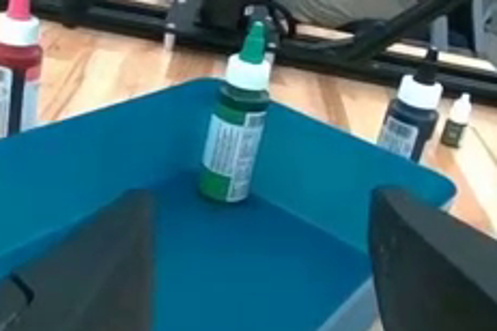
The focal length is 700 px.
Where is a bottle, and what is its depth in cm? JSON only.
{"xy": [239, 108], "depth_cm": 43.9}
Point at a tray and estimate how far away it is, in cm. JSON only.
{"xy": [265, 306], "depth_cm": 37.6}
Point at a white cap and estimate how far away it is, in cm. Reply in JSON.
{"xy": [418, 93], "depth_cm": 47.2}
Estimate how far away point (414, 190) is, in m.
0.41
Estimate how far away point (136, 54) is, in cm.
71.0
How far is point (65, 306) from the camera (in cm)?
6.8
